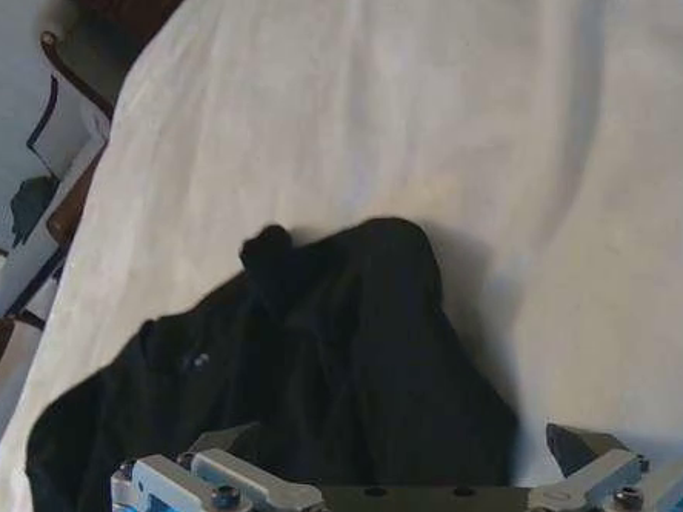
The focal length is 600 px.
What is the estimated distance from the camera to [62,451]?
0.507 m

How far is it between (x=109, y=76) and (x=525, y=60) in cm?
292.8

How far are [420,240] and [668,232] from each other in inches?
5.00

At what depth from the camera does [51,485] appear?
49.1 centimetres

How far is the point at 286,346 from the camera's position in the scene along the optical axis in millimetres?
379

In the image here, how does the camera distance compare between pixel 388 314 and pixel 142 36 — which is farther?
pixel 142 36

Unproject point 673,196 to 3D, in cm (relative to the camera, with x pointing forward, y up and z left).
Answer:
(22.3, 2.3, -12.6)

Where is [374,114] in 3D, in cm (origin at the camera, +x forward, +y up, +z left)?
(43.8, 10.1, -2.4)

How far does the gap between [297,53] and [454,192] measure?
1.140 feet

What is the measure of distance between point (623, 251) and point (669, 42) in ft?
0.358

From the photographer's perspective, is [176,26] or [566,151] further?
[176,26]

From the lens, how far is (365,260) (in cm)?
35.5

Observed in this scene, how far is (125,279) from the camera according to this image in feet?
2.303

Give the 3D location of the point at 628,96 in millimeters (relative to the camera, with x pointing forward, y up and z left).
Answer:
(270, 72, -130)

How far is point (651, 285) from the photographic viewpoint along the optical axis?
0.697 feet

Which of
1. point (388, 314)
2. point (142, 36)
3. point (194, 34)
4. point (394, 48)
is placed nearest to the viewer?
point (388, 314)

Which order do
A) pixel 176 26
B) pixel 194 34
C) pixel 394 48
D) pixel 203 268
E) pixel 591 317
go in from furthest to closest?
pixel 176 26
pixel 194 34
pixel 203 268
pixel 394 48
pixel 591 317

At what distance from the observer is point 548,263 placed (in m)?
0.257

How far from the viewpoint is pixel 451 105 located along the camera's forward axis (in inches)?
14.57

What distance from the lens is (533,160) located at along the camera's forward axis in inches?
11.69

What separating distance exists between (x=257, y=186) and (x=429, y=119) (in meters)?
0.201

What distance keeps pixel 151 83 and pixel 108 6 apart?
74.49 inches

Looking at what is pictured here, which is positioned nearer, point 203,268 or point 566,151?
point 566,151
